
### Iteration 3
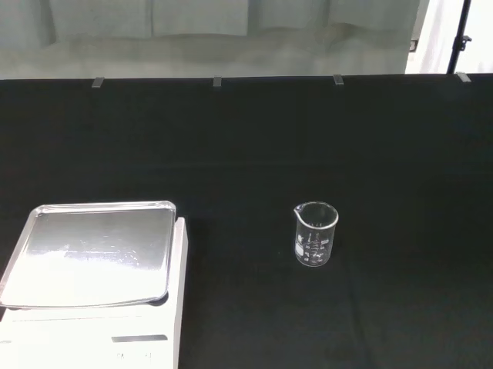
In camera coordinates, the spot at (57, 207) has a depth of 617 mm.

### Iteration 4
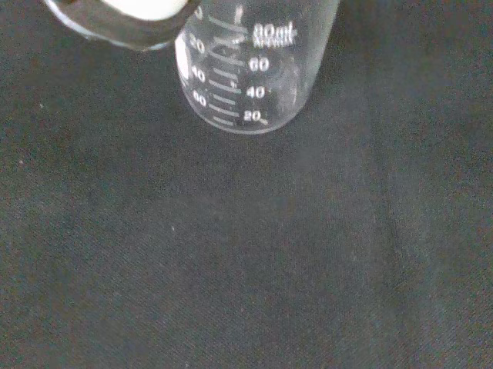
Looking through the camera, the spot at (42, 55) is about 184 mm away.

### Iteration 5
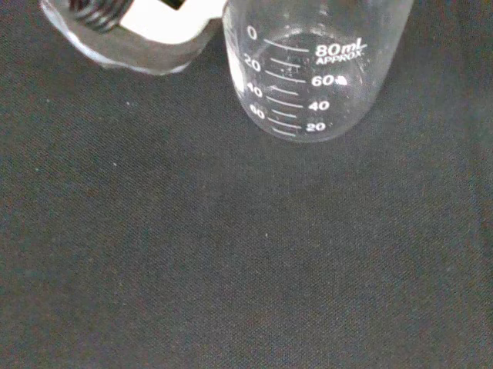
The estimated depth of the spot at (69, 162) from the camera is 163 mm.
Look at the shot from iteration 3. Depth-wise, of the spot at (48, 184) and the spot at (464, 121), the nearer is the spot at (48, 184).
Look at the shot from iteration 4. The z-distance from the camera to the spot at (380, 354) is 144 mm.
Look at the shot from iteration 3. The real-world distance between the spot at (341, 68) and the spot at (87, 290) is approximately 782 mm.
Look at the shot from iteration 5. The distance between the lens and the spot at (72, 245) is 156 mm.
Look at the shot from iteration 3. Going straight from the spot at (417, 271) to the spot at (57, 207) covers 482 mm.
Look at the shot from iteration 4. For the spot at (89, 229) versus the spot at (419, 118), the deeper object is the spot at (419, 118).
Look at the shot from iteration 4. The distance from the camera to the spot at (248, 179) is 166 mm.
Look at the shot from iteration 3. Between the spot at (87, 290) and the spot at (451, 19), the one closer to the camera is the spot at (87, 290).
